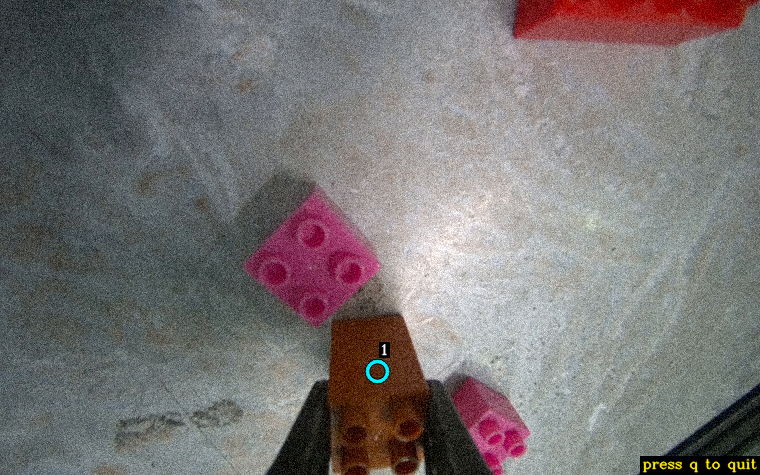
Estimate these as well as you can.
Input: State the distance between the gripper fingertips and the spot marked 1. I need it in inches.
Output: 0.6 inches.
